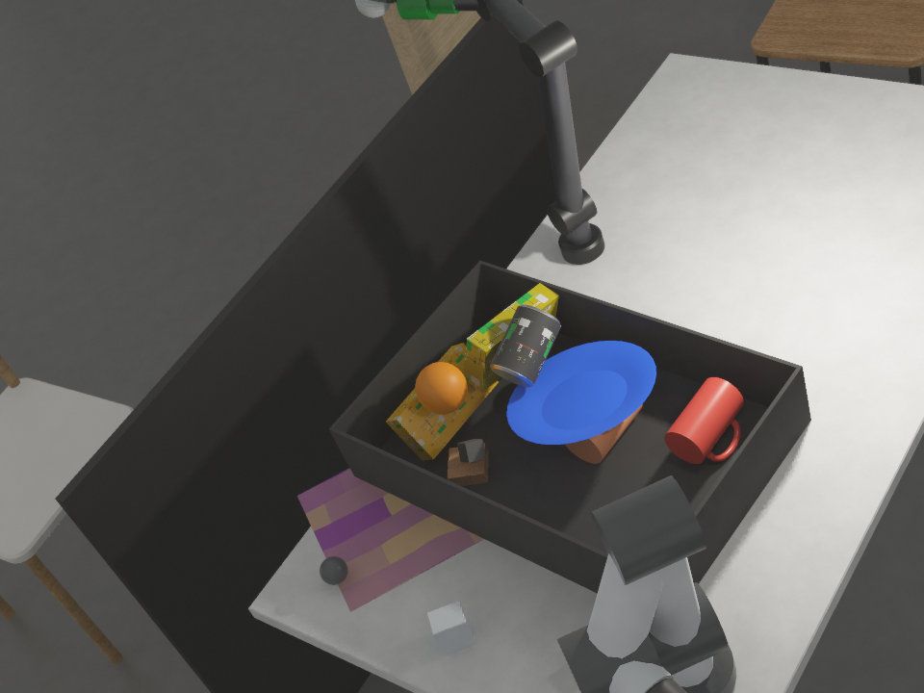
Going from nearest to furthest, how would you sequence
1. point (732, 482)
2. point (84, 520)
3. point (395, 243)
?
point (732, 482) < point (84, 520) < point (395, 243)

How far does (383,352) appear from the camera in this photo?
280.6cm

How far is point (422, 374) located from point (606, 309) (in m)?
0.31

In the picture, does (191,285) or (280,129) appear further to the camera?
(280,129)

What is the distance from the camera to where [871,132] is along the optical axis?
2.44 meters

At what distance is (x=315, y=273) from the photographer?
8.455ft

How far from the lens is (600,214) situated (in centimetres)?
249.5

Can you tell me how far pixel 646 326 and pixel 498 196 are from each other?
0.95 m

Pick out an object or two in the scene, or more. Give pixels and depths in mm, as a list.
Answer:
- can [526,346]: 2094 mm
- cube [471,450]: 2105 mm

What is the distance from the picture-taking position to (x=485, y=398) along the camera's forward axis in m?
2.26

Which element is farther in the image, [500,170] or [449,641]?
[500,170]

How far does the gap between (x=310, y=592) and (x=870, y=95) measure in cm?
134.3

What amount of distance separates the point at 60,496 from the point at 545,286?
850mm

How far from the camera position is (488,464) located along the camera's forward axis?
2158mm

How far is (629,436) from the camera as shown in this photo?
211.6 centimetres

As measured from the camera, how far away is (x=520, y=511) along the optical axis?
207.7 centimetres

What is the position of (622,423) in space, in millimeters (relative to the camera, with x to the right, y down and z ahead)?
(241, 115, 2081)

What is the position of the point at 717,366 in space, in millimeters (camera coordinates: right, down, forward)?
(386, 30, 2085)
